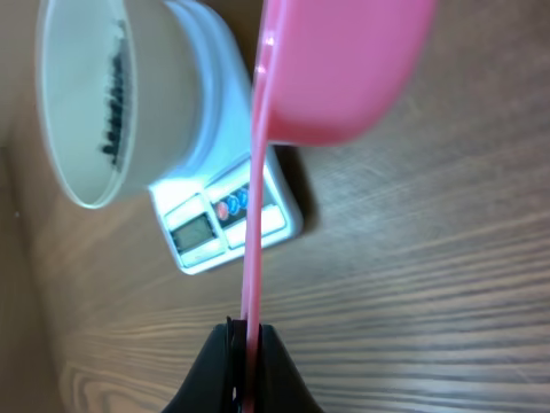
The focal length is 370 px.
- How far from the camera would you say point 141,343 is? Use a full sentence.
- The distance from the camera to point 141,343 is 0.472 meters.
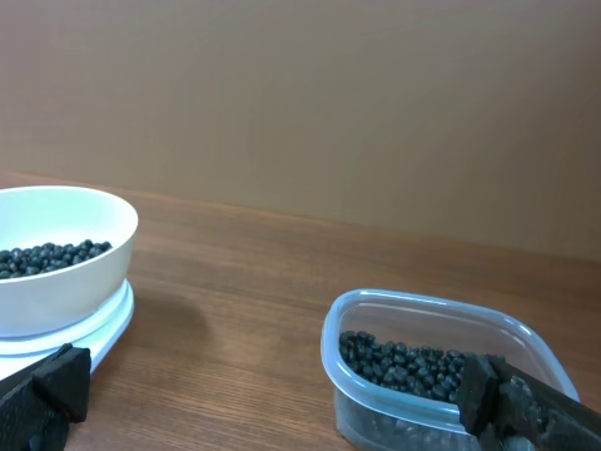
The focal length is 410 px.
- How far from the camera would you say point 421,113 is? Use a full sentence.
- The distance from the camera to point 421,113 is 0.552 meters.
